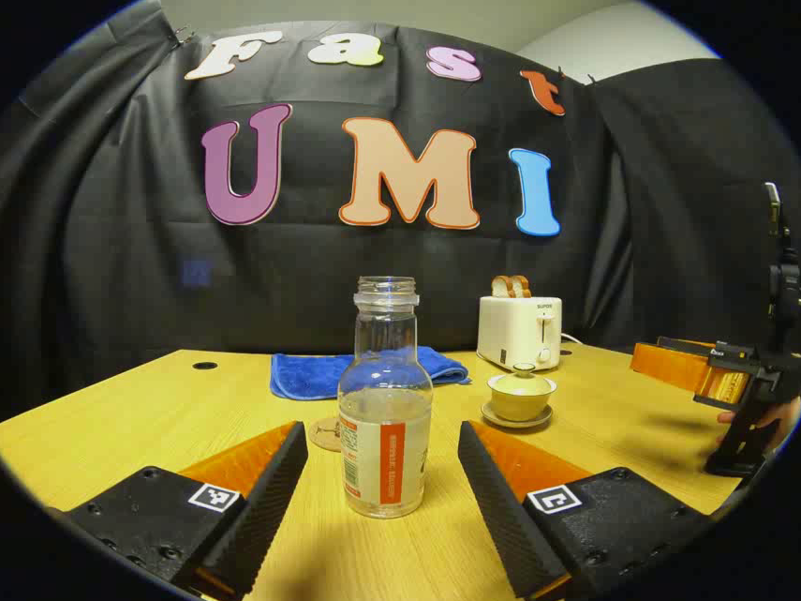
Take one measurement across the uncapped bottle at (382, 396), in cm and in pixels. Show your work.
Actual size ~ 5.9 cm
Opposite edges: (337, 393), (432, 401)
Size in the image = sqrt((432 - 337)**2 + (401 - 393)**2) = 95 px
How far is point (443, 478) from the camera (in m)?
0.23
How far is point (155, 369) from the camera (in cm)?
47.1
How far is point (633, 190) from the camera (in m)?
0.76
